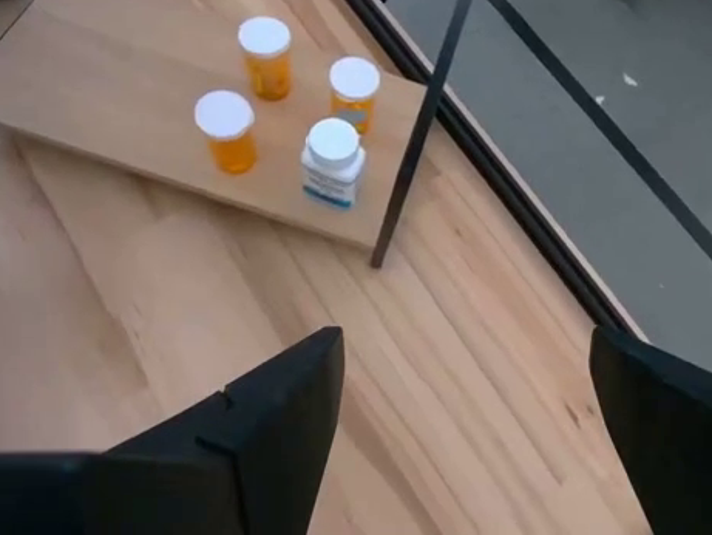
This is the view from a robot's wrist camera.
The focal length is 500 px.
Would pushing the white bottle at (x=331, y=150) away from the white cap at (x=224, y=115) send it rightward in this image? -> yes
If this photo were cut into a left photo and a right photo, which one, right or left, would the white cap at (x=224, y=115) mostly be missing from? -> right
